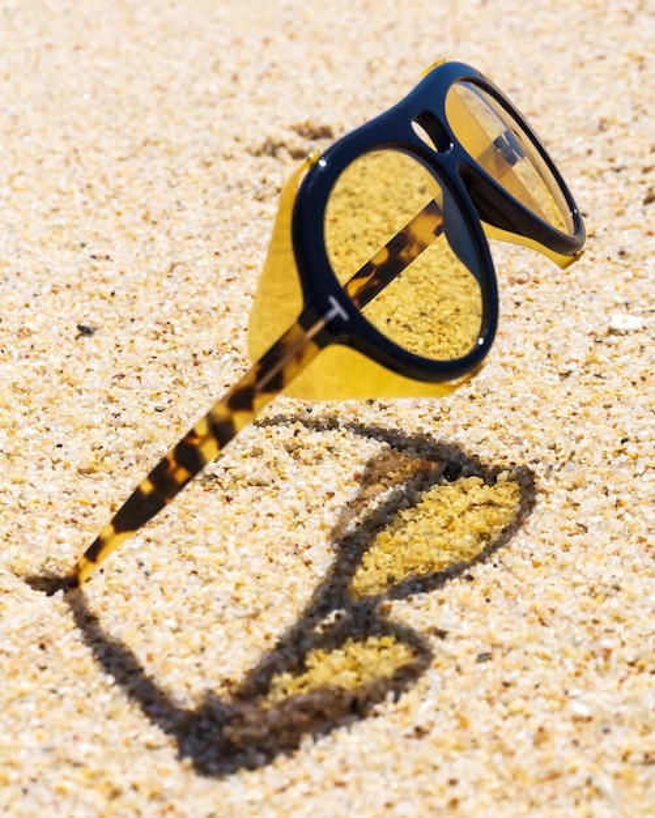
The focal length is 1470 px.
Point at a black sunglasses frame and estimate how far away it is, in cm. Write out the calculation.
Position in the image: (456, 194)
Opposite edges: (349, 345), (493, 86)
Apparent span = √((493 - 349)² + (345 - 86)²) = 296 px
Physical span ≈ 7.3 cm
Depth = focal length · physical span / apparent span = 1470 · 7.3 / 296 = 36.3 cm
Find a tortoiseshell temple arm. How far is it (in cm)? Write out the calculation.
Position in the image: (250, 397)
Opposite edges: (62, 586), (438, 209)
Apparent span = √((438 - 62)² + (586 - 209)²) = 532 px
Physical span ≈ 12.3 cm
Depth = focal length · physical span / apparent span = 1470 · 12.3 / 532 = 34.0 cm
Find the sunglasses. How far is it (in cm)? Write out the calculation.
Position in the image: (383, 267)
Opposite edges: (77, 584), (524, 122)
Apparent span = √((524 - 77)² + (584 - 122)²) = 643 px
Physical span ≈ 16.7 cm
Depth = focal length · physical span / apparent span = 1470 · 16.7 / 643 = 38.2 cm
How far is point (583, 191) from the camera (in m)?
0.524
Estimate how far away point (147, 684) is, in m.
0.340
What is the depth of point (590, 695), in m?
0.335
